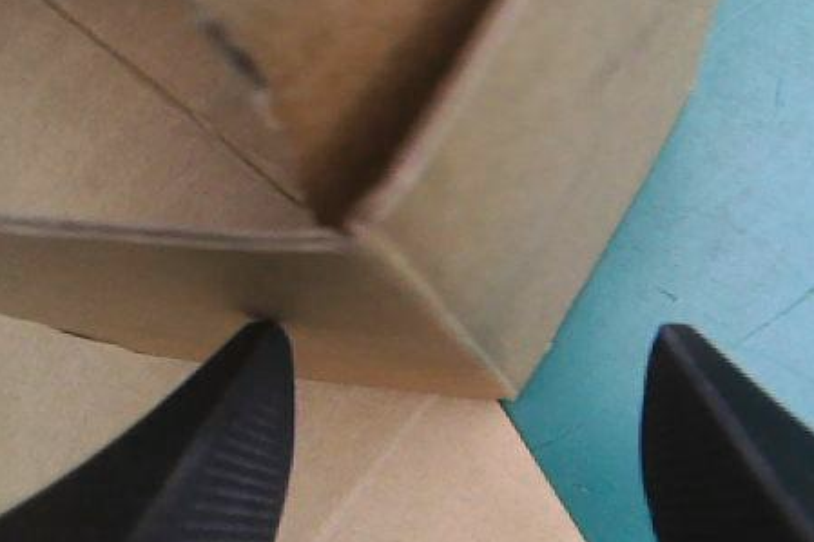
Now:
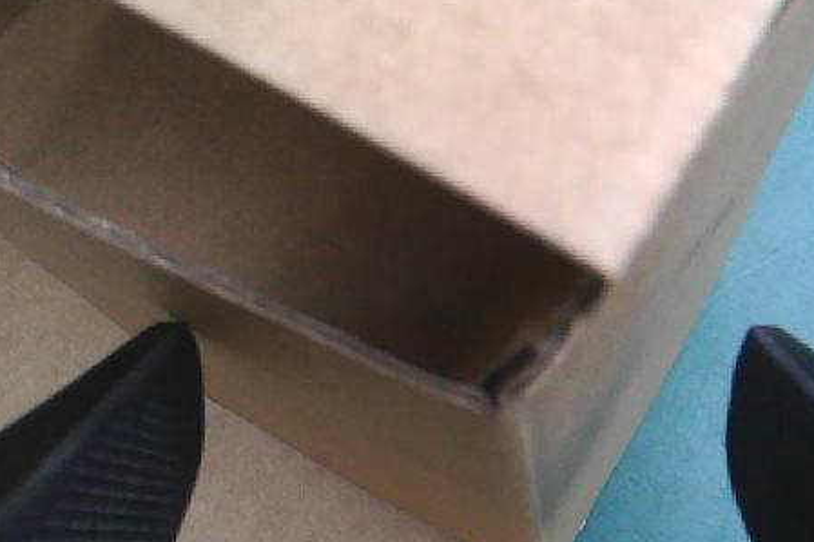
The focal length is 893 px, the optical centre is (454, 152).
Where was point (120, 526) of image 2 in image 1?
on the gripper
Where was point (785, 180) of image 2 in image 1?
out of view
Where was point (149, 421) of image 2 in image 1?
on the gripper
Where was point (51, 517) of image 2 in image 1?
on the gripper
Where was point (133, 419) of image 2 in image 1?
on the gripper
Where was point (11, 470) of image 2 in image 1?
on the gripper
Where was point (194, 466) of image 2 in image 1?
on the gripper
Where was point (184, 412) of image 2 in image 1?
on the gripper
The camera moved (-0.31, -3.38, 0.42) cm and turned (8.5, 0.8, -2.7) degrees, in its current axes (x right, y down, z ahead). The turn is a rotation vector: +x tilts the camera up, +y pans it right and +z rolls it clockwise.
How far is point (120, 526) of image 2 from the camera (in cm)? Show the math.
Same point in image 1: it moves with the camera, so can't triangulate
Depth ≈ 9.6 cm
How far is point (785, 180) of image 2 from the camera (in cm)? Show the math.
Same point in image 1: out of view, so can't triangulate
Depth ≈ 27.8 cm
